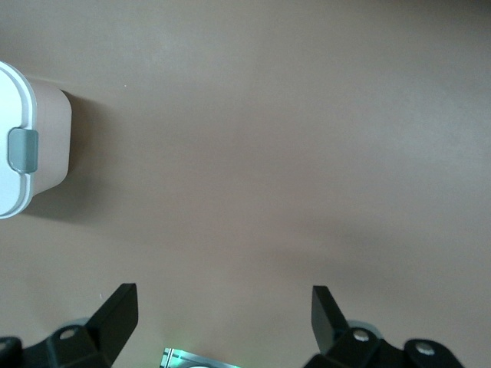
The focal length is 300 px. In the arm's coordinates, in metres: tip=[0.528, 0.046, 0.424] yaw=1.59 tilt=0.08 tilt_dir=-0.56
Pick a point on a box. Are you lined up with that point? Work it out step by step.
Box: at (16, 146)
Going straight down, the gripper lands at: (249, 176)
Offset right in the picture: about -0.333 m
Offset up in the picture: about 0.069 m
Picture right, in the arm's axes = (cos(yaw), sin(yaw)) = (cos(1.59), sin(1.59)) = (-0.019, 1.000)
Picture up, in the arm's axes = (-sin(yaw), cos(yaw)) = (-1.000, -0.019)
Move = offset right * picture right + offset up * picture up = -0.333 * (-0.019, 1.000) + 0.069 * (-1.000, -0.019) = (-0.063, -0.334) m
New position = tip + move = (0.528, 0.046) + (-0.063, -0.334) = (0.465, -0.288) m
Distance to move = sqrt((-0.063)^2 + (-0.334)^2) = 0.340 m
Lined up (within 0.02 m)? 0.340 >= 0.02, so no
